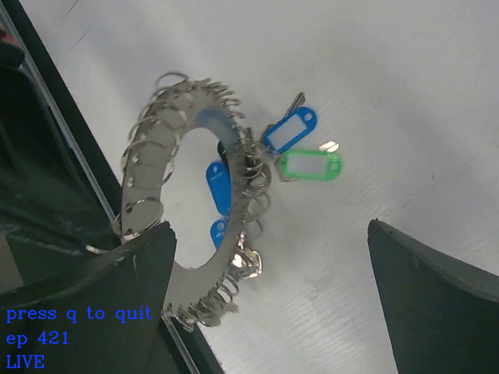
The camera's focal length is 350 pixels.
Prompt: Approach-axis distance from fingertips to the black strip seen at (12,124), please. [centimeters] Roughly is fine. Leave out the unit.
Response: 2

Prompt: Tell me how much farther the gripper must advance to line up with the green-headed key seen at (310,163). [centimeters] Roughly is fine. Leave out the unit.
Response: 11

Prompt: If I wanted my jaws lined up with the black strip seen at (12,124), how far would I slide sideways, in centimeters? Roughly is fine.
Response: left 10

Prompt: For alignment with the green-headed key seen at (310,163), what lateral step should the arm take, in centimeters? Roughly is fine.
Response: right 3

